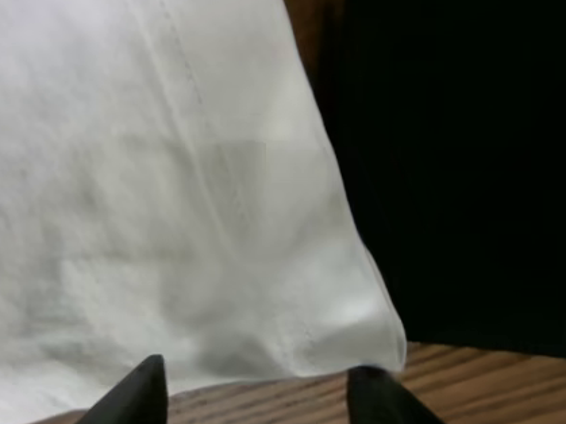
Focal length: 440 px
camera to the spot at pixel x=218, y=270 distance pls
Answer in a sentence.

Looking through the camera, the spot at pixel x=218, y=270 is about 3.9 inches away.

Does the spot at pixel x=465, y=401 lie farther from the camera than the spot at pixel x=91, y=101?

yes

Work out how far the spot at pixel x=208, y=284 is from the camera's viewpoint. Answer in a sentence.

From the lens, the spot at pixel x=208, y=284 is about 4.0 inches away.

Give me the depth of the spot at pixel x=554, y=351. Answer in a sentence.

The estimated depth of the spot at pixel x=554, y=351 from the camera is 4.0 inches.

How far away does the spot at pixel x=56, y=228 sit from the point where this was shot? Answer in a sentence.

Relative to the camera, the spot at pixel x=56, y=228 sits at a depth of 3.9 inches.

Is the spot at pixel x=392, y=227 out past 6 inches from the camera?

no

